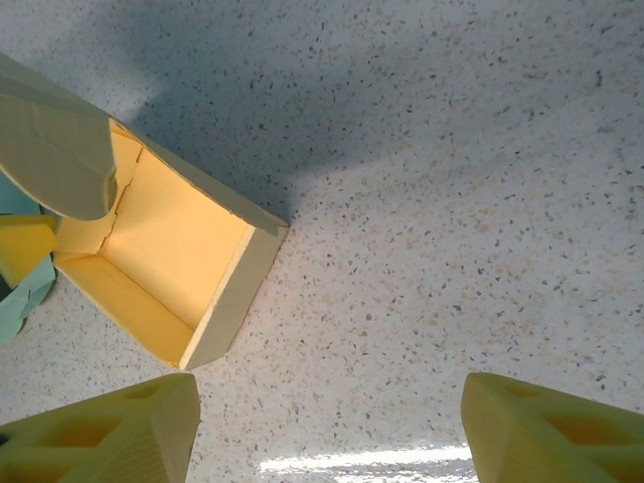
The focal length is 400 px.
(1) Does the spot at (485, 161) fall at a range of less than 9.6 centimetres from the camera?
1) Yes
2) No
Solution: 2) No
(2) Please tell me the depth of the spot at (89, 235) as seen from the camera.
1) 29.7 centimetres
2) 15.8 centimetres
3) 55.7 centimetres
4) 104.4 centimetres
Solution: 1) 29.7 centimetres
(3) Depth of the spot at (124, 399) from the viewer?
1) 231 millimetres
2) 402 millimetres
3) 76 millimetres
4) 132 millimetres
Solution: 3) 76 millimetres
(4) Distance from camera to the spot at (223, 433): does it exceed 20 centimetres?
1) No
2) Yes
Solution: 2) Yes
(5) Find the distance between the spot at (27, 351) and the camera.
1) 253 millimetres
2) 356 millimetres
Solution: 2) 356 millimetres
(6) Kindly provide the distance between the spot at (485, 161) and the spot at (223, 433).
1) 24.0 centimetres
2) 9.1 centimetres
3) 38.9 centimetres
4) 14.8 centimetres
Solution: 1) 24.0 centimetres
